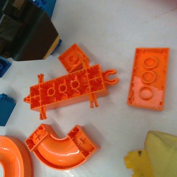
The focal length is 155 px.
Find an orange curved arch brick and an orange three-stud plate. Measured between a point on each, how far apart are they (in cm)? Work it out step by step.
Orange curved arch brick: pixel (61, 145), depth ≈ 17.3 cm
Orange three-stud plate: pixel (148, 78), depth ≈ 15.8 cm
Difference in the image plane ≈ 11.7 cm
Depth difference = 17.3 - 15.8 = 1.5 cm
Total distance = sqrt(difference in the image plane^2 + depth difference^2) = sqrt(11.7^2 + 1.5^2) = 11.8 cm
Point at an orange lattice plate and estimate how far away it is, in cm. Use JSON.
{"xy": [67, 86], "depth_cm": 18.1}
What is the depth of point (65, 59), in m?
0.21
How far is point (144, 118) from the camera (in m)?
0.15
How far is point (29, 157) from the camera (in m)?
0.19
